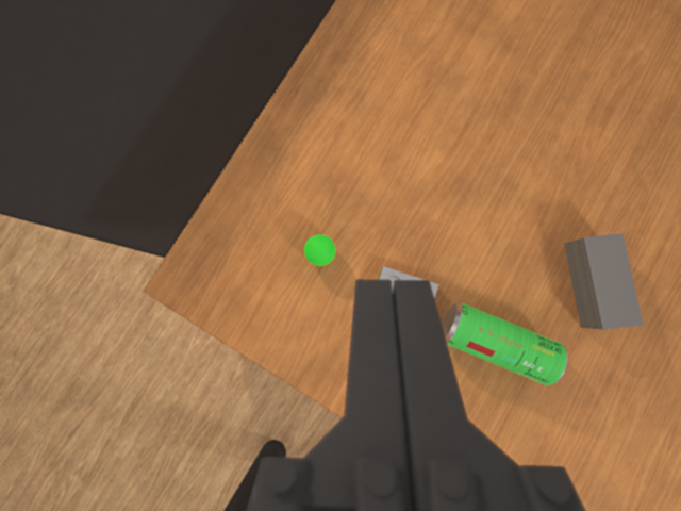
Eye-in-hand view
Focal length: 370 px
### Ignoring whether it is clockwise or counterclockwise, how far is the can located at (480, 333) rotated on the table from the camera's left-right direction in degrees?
Approximately 22°.

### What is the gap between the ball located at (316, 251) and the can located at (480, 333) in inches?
Approximately 6 inches.

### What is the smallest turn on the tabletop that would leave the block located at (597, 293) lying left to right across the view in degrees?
Approximately 84°.

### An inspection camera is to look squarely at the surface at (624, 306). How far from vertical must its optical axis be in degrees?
Approximately 0°.

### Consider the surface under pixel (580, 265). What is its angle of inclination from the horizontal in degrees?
Approximately 90°.

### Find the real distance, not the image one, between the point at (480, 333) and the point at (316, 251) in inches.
Approximately 8 inches.

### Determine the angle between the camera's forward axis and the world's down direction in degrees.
Approximately 8°.

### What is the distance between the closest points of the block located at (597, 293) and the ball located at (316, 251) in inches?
Approximately 12 inches.

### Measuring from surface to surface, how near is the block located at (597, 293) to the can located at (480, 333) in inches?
Approximately 2 inches.

